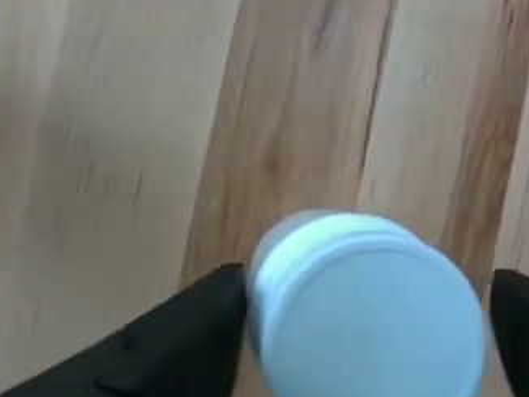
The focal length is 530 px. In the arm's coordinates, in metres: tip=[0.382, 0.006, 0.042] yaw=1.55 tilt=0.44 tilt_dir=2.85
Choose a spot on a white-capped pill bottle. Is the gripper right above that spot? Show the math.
White-capped pill bottle: pixel (364, 334)
Where the gripper would land: (377, 295)
Gap right in the image ≈ -0.008 m
Gap up in the image ≈ -0.002 m
Image right, in the arm's axes = (cos(yaw), sin(yaw)) = (cos(1.55), sin(1.55)) = (0.021, 1.000)
Image up, in the arm's axes = (-sin(yaw), cos(yaw)) = (-1.000, 0.021)
Move = gap right × image right + gap up × image up = -0.008 × (0.021, 1.000) + (-0.002) × (-1.000, 0.021) = (0.002, -0.008) m
Target = tip + move = (0.382, 0.006) + (0.002, -0.008) = (0.384, -0.002) m
Length of the move = √(0.002² + (-0.008)²) = 0.008 m
Lined up (within 0.02 m)? 0.008 < 0.02, so yes
